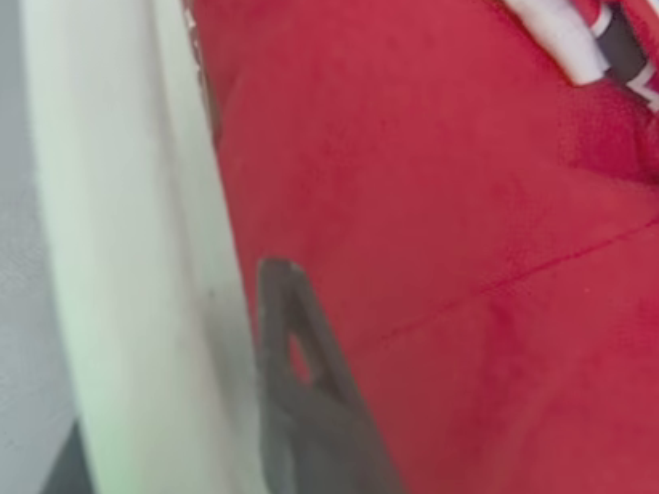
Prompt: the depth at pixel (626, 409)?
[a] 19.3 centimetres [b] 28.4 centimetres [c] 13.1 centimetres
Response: a

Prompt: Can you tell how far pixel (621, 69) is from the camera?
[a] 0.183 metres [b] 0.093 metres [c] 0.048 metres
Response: a

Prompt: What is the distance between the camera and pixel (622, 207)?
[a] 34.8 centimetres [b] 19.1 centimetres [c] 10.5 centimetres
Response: b

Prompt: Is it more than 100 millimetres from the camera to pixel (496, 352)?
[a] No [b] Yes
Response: b

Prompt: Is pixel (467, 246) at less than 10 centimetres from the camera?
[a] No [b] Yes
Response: a

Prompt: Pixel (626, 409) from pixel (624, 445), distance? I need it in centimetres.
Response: 0.8 centimetres

